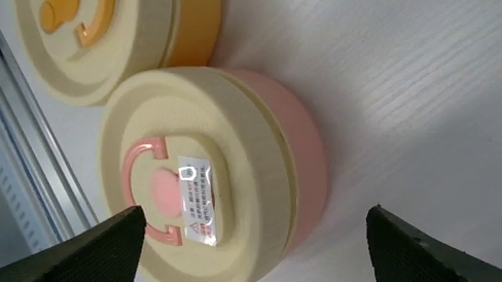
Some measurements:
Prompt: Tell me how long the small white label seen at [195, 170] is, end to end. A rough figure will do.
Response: ~4 cm

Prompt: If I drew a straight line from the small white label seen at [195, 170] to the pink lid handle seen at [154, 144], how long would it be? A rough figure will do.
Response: ~3 cm

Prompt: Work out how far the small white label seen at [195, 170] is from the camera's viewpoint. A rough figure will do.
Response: ~18 cm

